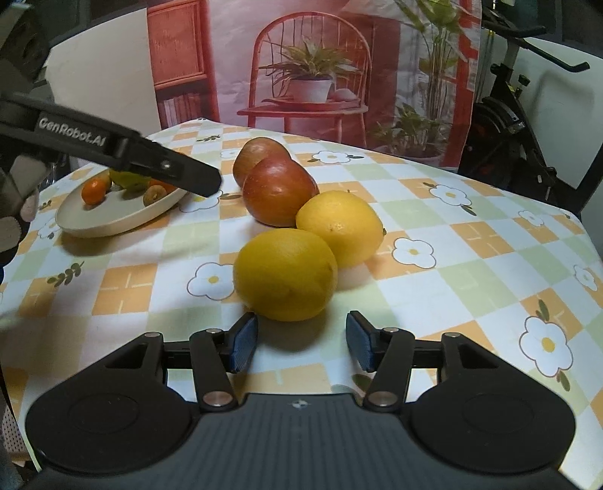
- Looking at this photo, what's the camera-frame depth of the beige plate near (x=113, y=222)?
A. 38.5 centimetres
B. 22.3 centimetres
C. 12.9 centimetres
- B. 22.3 centimetres
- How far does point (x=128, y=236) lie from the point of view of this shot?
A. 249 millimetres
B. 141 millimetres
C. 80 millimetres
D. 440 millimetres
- A. 249 millimetres
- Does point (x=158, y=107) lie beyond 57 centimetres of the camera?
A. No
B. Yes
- B. Yes
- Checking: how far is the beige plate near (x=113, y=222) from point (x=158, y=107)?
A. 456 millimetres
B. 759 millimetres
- B. 759 millimetres
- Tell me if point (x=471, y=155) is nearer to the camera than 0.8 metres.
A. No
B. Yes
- A. No
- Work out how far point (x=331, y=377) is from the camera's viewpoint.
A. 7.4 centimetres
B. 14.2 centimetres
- B. 14.2 centimetres
